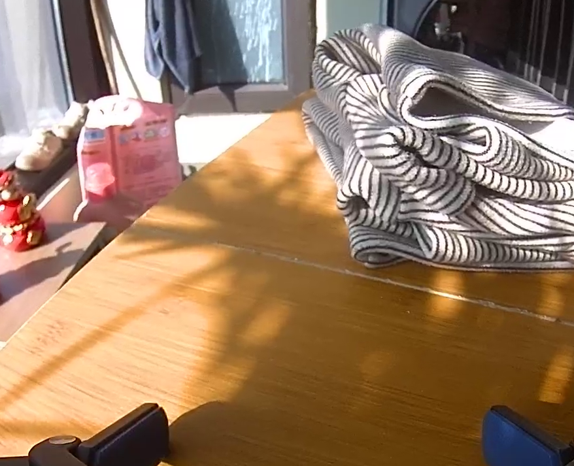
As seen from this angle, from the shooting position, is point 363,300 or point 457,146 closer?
point 457,146

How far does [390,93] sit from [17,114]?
4.519 feet

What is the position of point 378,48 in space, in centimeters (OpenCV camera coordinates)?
(4.7, -10.0, 24.6)

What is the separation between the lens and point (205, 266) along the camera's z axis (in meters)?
0.229

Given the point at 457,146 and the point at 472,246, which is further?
the point at 472,246

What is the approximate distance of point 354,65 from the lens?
263 mm

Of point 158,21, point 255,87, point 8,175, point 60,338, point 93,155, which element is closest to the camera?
point 60,338

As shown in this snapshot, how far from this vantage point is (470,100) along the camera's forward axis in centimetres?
19.0

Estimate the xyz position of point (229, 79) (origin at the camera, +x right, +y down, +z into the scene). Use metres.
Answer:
(-0.164, -0.434, 1.328)

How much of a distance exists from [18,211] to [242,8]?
792 mm

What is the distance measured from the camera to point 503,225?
19.0 cm

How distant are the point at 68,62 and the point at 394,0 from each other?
2.872 ft

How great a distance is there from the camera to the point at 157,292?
0.215m

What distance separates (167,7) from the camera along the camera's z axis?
1.130 m

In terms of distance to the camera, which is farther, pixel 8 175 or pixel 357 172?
pixel 8 175

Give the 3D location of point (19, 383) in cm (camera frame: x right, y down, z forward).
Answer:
(-10.9, 5.7, 17.0)

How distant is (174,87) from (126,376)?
49.05 inches

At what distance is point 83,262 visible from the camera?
76.5 cm

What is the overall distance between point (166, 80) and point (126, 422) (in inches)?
50.55

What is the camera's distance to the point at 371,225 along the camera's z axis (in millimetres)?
213

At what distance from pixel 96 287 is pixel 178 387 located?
79 millimetres

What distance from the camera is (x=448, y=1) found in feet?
3.398

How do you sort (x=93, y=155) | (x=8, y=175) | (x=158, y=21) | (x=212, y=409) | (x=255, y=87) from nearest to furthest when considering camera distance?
(x=212, y=409)
(x=8, y=175)
(x=93, y=155)
(x=158, y=21)
(x=255, y=87)
